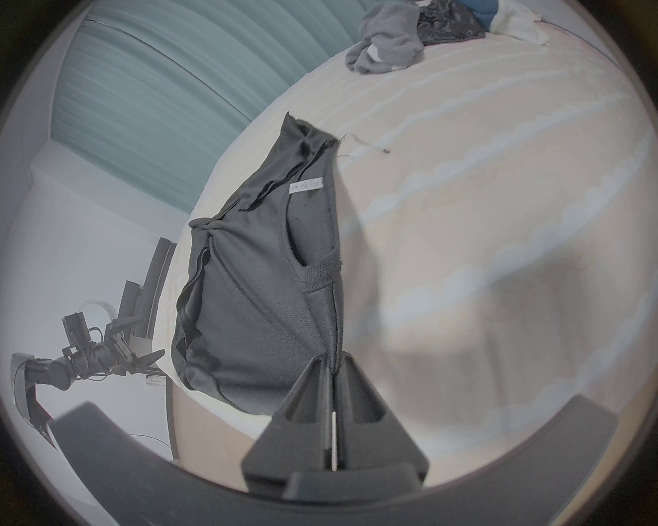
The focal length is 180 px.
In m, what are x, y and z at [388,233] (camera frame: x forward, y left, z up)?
(0.116, -0.040, 0.021)

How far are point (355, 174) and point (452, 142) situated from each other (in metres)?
0.088

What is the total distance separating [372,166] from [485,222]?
0.103 meters

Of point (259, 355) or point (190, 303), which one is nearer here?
point (259, 355)

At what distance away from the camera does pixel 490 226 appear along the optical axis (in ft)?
0.253

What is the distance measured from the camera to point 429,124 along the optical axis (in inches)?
4.76

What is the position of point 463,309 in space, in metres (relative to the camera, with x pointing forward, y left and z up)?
(0.075, -0.068, -0.023)

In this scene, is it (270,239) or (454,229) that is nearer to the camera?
(454,229)

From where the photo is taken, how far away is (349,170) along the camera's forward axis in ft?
0.520

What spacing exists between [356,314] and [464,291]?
6.4cm

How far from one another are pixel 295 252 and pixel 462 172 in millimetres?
140

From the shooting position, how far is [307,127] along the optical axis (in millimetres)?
225

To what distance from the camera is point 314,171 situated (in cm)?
18.6

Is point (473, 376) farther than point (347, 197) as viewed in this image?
No

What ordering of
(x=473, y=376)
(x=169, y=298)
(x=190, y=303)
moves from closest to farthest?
(x=473, y=376) → (x=190, y=303) → (x=169, y=298)

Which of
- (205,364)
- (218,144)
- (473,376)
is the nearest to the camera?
(473,376)

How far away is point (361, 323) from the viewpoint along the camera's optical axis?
105 mm

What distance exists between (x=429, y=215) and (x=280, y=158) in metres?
0.216

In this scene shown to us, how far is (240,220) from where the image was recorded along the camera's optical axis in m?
0.235

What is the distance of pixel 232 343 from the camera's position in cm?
16.3

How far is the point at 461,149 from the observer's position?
0.098m

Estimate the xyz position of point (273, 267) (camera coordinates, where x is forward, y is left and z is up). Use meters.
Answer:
(0.154, 0.049, -0.004)

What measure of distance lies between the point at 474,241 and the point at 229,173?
68.1cm
